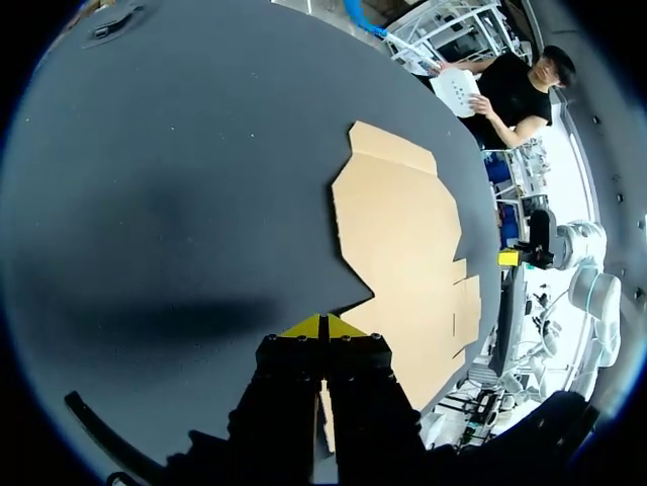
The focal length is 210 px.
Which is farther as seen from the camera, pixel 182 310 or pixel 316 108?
pixel 316 108

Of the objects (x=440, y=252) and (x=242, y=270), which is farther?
(x=440, y=252)

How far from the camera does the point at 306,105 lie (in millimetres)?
173

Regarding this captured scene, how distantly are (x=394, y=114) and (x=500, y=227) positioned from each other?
4.36 metres

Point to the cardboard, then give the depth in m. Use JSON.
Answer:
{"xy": [404, 244], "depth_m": 0.221}

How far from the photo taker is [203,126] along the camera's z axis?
12.0 centimetres

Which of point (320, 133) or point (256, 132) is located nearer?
point (256, 132)

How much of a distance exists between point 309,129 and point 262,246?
0.364 feet

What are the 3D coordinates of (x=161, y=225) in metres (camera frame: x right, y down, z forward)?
(-0.099, -0.008, 0.101)

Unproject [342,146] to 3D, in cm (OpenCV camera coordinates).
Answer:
(1.6, -8.7, 18.9)

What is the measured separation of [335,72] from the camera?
7.99 inches

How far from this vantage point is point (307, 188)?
16.3 centimetres

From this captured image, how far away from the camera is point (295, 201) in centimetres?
15.5

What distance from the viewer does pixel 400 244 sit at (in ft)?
0.71

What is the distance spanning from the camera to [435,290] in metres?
0.25

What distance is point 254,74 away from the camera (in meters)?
0.14

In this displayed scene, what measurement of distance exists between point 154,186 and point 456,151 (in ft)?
1.74

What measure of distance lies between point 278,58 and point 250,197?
16.3cm
